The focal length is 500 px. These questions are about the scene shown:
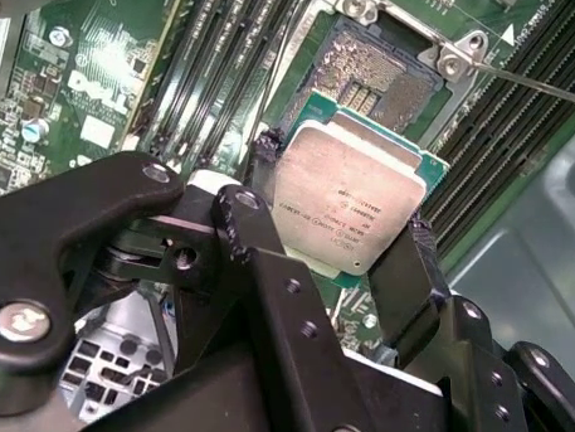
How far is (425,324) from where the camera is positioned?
12.2 cm

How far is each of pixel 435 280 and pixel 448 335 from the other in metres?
0.023

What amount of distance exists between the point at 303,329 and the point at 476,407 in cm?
3.3

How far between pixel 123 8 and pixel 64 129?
6.3 centimetres

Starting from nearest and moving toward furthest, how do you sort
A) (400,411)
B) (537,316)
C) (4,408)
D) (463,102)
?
(4,408), (400,411), (537,316), (463,102)

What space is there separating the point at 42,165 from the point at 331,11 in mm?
151

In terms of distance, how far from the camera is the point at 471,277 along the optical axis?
243 millimetres

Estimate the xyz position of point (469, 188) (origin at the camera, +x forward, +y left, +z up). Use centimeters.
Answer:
(23.1, -8.5, 1.3)

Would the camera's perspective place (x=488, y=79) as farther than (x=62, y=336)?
Yes

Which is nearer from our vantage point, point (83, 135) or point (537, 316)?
point (537, 316)

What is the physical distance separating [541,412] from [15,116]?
233 millimetres

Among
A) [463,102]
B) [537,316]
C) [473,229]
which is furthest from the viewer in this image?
[473,229]

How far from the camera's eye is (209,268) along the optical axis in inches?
4.29

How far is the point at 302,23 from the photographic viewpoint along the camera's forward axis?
0.200 meters

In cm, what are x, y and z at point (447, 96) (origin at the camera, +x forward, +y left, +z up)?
(21.2, -6.8, 5.1)

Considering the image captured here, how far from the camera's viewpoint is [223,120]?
221mm

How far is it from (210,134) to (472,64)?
11.4cm

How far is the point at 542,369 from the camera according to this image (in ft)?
0.350

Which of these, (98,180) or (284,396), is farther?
(98,180)

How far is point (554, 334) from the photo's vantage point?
18.0 cm

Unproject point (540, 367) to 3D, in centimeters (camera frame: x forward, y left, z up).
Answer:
(10.7, -5.6, -3.4)

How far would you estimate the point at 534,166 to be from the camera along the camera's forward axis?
22.7cm

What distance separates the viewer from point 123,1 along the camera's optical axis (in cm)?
20.1
